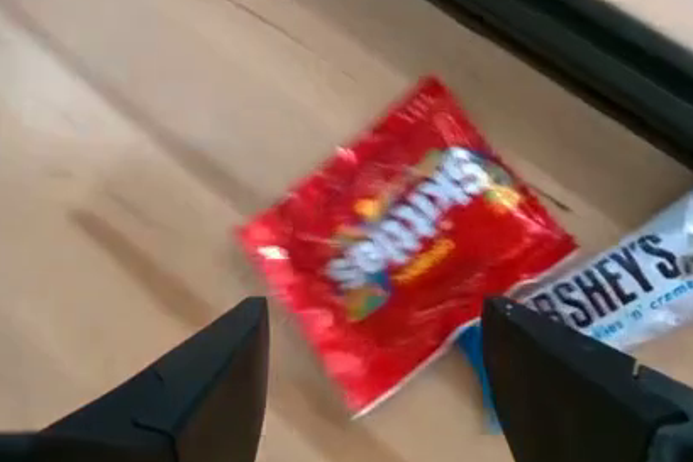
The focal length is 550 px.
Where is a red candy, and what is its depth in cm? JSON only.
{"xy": [409, 242], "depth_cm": 16.9}
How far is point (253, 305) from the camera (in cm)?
9.9
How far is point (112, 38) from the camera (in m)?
0.210
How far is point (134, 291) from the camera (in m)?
0.199
